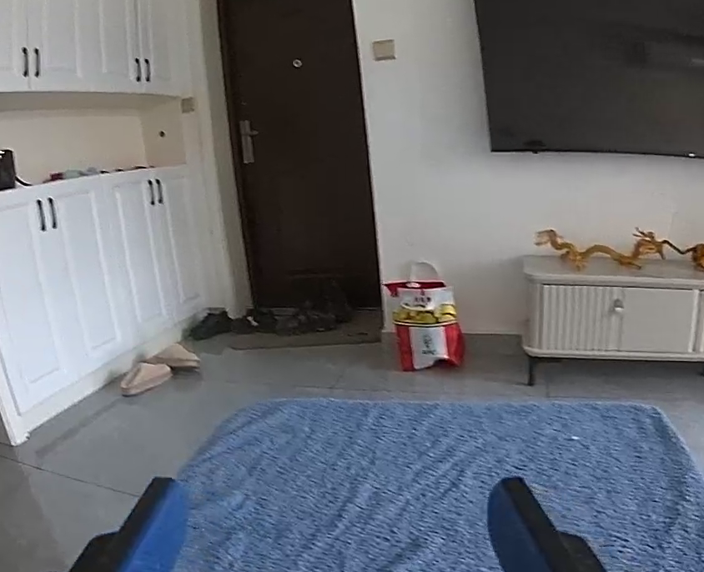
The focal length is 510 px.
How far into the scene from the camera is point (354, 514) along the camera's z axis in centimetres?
47.2

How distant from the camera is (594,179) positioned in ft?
5.673

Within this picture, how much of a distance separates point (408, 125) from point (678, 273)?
115.0cm

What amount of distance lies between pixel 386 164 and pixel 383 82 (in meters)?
0.337

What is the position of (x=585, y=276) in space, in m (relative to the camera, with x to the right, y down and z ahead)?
(0.779, -0.048, 1.588)

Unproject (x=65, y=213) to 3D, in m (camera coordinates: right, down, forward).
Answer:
(-1.195, -0.333, 1.905)

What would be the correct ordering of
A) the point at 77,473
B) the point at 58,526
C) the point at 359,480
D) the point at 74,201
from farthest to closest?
the point at 74,201
the point at 77,473
the point at 58,526
the point at 359,480

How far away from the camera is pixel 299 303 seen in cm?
286.3

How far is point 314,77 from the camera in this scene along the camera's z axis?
104.00 inches

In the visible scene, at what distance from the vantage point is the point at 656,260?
165.8cm

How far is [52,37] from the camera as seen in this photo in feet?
5.720

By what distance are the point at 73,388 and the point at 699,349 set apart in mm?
2463

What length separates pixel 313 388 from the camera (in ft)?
6.230

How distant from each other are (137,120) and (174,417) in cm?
180.4

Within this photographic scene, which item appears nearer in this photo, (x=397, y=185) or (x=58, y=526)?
(x=58, y=526)

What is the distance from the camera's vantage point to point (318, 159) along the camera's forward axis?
108.41 inches

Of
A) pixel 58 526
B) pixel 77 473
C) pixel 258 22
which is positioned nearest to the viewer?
pixel 58 526

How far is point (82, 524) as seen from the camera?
1.172 meters

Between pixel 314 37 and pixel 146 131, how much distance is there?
3.633 feet

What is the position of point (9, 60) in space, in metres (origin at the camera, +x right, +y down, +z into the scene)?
(-1.324, -0.941, 1.550)

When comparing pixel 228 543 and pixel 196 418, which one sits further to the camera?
pixel 196 418

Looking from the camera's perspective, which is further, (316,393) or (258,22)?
(258,22)

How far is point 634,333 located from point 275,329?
168.4 centimetres
